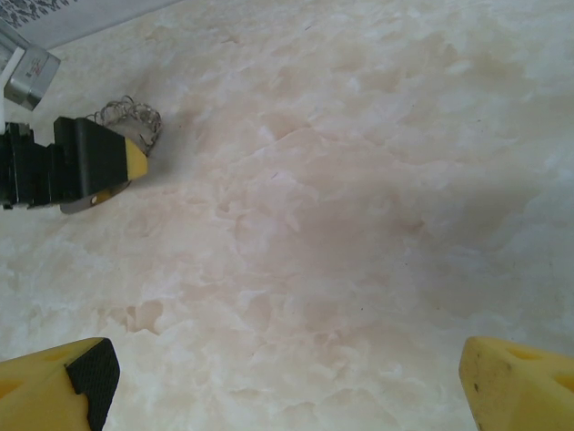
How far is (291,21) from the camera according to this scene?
1.235 ft

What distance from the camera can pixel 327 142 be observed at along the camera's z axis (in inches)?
11.30

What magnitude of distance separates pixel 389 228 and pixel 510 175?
3.08 inches

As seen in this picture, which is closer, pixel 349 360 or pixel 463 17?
pixel 349 360

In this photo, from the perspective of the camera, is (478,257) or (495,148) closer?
(478,257)

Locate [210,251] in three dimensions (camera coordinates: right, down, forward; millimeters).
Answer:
(-62, 29, 289)

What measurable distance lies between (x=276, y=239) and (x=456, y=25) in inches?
8.66

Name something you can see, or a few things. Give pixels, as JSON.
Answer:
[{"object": "keyring", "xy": [127, 120]}]

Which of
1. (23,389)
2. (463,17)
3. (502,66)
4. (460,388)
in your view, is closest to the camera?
(23,389)

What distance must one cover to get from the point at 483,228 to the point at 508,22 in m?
0.166

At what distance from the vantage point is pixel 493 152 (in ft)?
0.744

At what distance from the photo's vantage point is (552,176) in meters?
0.206

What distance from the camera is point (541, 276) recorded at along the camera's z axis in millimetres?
187

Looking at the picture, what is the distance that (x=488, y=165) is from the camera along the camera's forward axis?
0.737 ft

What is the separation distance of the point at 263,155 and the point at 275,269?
10.6 centimetres

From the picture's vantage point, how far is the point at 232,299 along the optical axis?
0.857 ft

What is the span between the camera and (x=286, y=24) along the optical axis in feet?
1.242

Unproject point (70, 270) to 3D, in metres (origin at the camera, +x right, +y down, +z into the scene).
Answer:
(-0.217, 0.055, 0.354)
